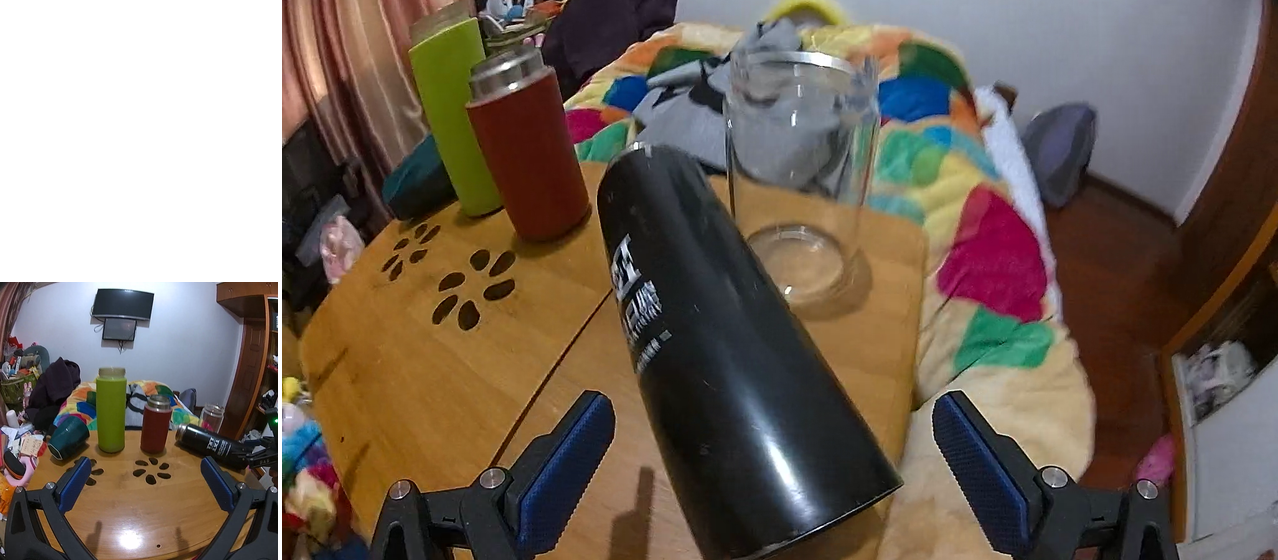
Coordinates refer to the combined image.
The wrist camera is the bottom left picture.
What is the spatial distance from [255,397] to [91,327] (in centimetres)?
211.7

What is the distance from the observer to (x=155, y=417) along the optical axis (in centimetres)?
26.0

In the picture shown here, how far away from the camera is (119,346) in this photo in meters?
1.49

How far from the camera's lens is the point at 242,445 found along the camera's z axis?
243mm

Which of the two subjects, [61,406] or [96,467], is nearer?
[96,467]

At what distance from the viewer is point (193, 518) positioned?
0.15 m

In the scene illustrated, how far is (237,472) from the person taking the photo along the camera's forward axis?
0.781ft

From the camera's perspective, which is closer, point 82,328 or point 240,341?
point 82,328

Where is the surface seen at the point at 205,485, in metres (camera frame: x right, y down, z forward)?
(0.130, 0.128, 0.214)

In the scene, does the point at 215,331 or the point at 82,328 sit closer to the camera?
the point at 82,328

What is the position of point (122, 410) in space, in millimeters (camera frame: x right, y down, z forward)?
(-34, -20, 263)

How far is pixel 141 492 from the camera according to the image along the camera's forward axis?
202 mm

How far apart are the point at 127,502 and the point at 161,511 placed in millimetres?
56

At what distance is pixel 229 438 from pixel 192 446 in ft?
0.32

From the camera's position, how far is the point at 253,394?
5.005ft

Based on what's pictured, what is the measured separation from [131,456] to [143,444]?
0.04m

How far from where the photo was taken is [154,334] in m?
1.46

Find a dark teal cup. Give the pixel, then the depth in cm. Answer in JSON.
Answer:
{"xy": [69, 438], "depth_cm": 24.1}
